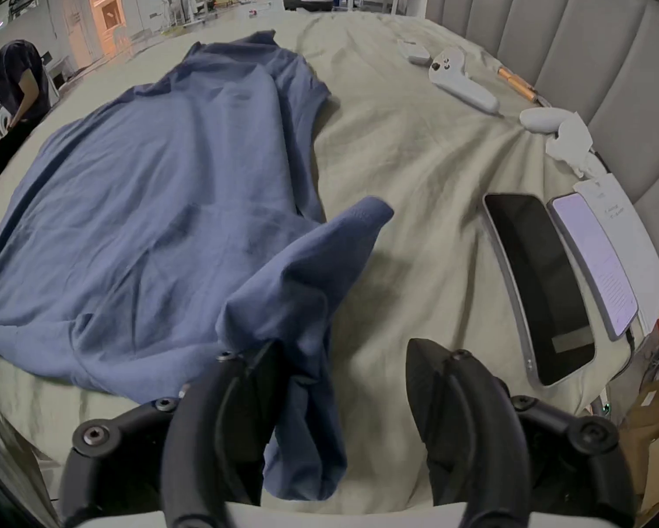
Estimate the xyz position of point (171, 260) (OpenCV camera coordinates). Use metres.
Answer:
(-0.114, 0.000, 0.157)

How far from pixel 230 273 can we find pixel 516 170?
0.929 ft

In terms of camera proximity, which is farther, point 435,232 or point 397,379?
point 435,232

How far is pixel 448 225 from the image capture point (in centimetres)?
16.9

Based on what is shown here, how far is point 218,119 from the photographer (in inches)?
8.90

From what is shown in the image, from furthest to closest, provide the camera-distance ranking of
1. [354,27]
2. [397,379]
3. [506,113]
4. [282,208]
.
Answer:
[354,27], [506,113], [282,208], [397,379]

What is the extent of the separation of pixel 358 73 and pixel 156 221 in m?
0.316

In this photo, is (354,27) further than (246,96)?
Yes

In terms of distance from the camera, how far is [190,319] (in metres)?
0.138

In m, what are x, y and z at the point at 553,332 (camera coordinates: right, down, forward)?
(0.160, 0.056, 0.127)

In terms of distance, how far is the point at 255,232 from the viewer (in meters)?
0.155

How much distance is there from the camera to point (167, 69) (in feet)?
1.106

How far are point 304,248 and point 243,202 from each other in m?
0.102

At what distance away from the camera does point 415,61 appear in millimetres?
302

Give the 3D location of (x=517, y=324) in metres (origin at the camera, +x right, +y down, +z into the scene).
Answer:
(0.130, 0.046, 0.138)

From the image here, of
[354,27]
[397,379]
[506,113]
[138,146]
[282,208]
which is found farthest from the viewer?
[354,27]

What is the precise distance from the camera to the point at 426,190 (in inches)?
7.22

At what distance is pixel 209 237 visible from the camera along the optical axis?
0.535 ft

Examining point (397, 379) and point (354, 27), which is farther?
point (354, 27)

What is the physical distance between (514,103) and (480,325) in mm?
395

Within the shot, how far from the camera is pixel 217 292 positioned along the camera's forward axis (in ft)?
0.464

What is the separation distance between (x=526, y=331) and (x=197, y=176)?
0.286 metres

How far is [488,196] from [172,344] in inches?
10.17
